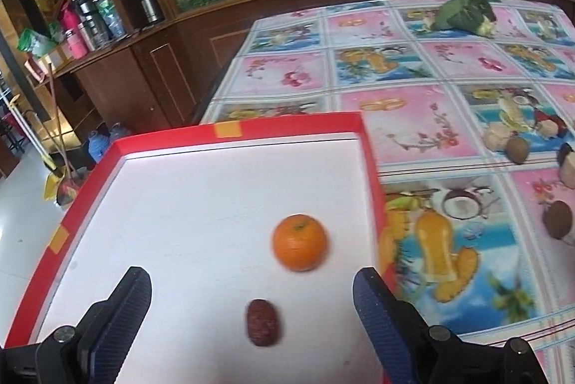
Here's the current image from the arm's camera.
* **estimated width of the orange at pixel <298, 238>:** 1.3 inches.
* **estimated depth of the orange at pixel <298, 238>:** 6.9 inches.
